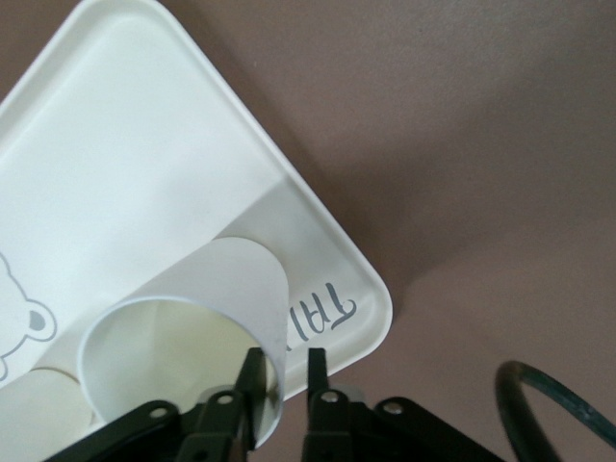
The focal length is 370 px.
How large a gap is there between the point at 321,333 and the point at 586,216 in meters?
0.147

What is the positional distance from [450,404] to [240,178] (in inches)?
7.07

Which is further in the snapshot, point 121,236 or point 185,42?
point 121,236

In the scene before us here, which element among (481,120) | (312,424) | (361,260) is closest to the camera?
(312,424)

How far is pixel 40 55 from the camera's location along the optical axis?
0.572 feet

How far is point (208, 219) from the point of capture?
203 mm

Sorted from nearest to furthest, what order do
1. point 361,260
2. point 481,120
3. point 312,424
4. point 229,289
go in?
1. point 312,424
2. point 229,289
3. point 481,120
4. point 361,260

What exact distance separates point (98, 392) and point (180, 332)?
5.2 cm

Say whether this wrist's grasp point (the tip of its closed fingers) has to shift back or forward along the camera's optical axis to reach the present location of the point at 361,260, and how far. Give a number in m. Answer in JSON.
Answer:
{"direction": "forward", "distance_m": 0.031}

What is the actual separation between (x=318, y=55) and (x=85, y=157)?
13.5 cm

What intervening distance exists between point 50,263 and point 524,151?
10.65 inches

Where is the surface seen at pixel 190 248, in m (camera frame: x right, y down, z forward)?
(-0.068, 0.009, 0.210)

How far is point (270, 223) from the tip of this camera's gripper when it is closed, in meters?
0.074

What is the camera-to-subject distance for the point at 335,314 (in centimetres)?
20.9

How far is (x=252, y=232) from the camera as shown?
201 mm

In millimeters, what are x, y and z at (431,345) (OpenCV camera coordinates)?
(69, 64, 210)

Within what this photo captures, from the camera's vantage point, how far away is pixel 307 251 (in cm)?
20.0

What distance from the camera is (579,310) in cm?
19.2

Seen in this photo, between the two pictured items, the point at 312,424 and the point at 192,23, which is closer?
the point at 312,424

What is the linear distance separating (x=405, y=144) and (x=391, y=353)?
118 mm

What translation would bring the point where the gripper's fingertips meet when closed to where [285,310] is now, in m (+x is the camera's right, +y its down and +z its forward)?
(-0.001, -0.023, 0.013)

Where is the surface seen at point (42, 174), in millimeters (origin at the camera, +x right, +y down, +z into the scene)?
(-150, -32, 207)

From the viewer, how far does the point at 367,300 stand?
8.00 inches

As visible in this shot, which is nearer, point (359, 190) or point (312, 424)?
point (312, 424)

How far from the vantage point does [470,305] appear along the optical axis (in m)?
0.200

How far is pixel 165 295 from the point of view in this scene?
0.128 m

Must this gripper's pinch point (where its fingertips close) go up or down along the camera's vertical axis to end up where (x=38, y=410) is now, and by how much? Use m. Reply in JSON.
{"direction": "down", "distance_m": 0.048}
